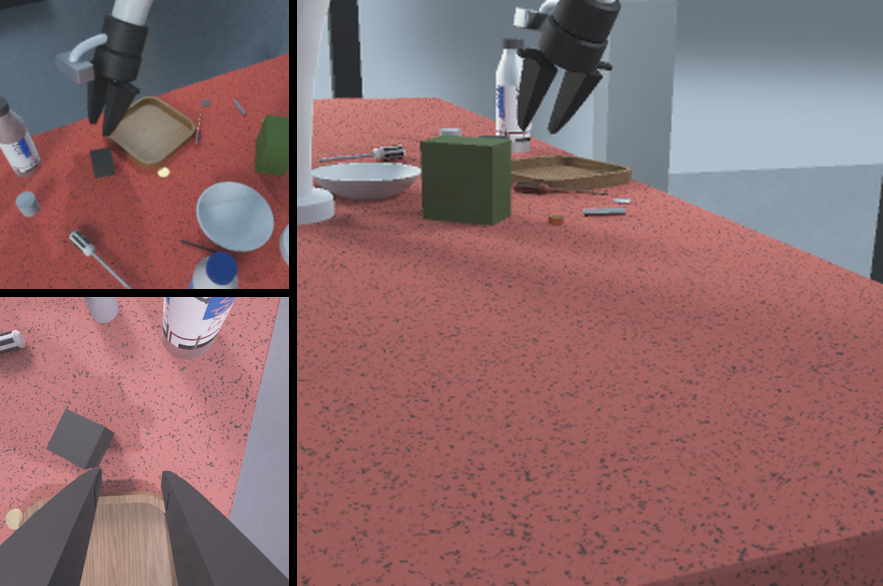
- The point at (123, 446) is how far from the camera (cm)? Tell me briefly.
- I'd say 16.4 centimetres.
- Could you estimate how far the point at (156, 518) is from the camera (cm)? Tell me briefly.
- About 15.4 centimetres from the camera.
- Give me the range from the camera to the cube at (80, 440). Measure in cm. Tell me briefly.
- Close to 13.0 centimetres.
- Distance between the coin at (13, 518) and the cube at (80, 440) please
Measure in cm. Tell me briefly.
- Looks like 11.5 centimetres.
